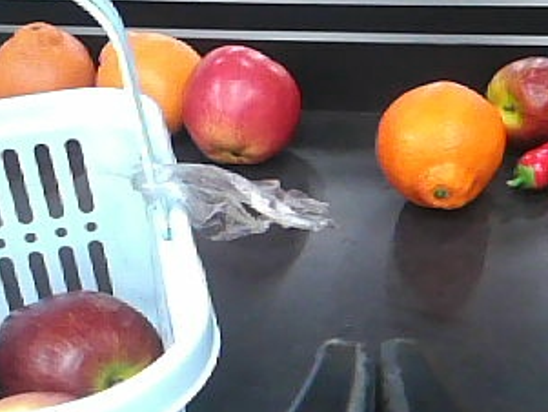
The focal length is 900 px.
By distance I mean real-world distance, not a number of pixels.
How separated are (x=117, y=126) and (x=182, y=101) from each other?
11.00 inches

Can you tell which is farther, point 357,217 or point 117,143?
point 357,217

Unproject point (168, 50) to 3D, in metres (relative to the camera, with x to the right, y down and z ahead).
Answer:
(-0.090, -0.134, 0.788)

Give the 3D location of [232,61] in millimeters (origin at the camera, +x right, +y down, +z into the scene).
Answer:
(-33, -116, 727)

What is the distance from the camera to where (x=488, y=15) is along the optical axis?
2.830ft

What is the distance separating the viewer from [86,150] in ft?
1.68

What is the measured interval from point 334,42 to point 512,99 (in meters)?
0.18

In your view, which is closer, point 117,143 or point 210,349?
point 210,349

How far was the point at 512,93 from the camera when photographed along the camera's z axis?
70.7 centimetres

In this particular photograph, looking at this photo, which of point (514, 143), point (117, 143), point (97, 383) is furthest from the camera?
point (514, 143)

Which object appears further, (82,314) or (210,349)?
(82,314)

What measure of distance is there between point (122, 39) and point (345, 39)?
1.518ft

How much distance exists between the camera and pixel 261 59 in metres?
0.73

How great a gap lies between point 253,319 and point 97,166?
14.0 cm

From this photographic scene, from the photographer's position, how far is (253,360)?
1.773 feet

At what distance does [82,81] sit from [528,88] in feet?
1.31

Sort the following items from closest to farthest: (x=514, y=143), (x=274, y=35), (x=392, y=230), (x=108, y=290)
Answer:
(x=108, y=290) → (x=392, y=230) → (x=514, y=143) → (x=274, y=35)

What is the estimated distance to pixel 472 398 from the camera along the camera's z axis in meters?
0.49

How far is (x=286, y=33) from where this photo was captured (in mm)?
838

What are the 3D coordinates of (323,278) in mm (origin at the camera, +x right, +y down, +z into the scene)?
(33, 49, 610)

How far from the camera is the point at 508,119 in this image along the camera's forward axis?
0.71 metres

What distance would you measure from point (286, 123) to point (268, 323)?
0.720ft

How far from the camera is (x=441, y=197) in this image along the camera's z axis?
63.8cm
